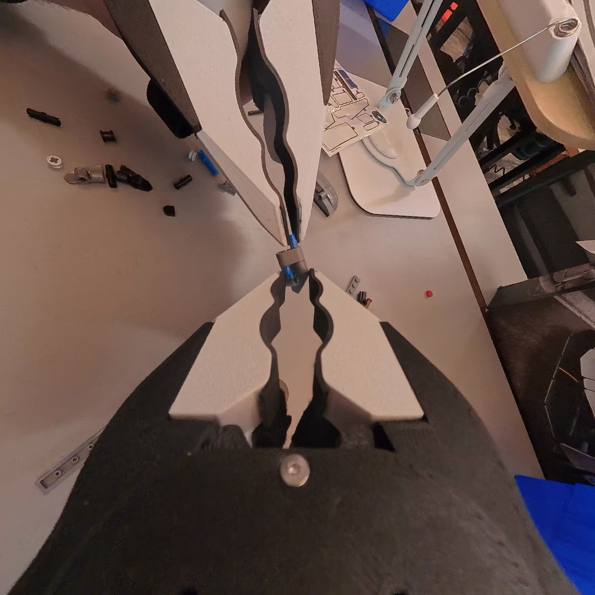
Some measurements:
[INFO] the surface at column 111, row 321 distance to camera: 162 mm.
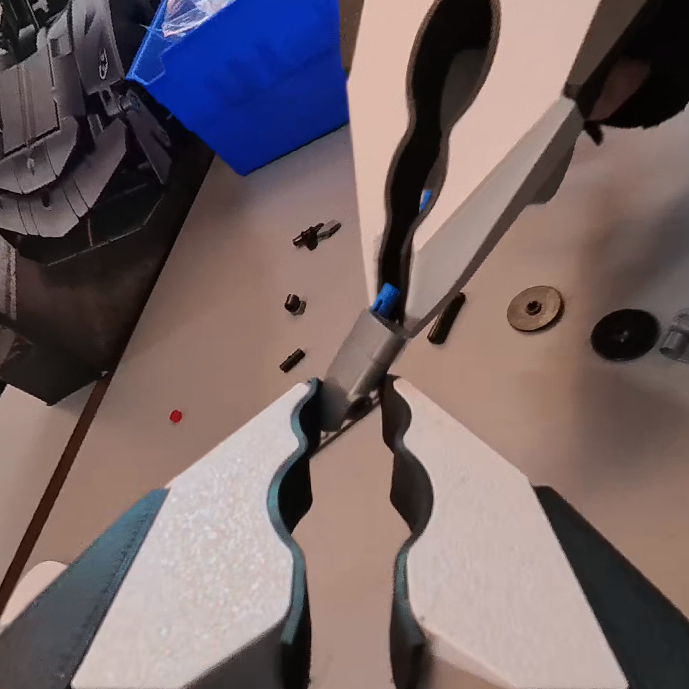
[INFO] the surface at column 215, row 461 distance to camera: 99 mm.
